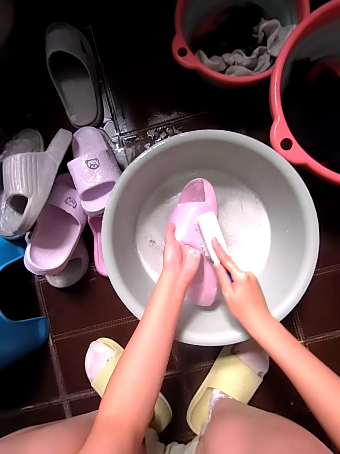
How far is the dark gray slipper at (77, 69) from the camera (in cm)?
54.0
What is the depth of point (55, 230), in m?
0.428
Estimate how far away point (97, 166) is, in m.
0.458
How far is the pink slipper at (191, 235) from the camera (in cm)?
44.6
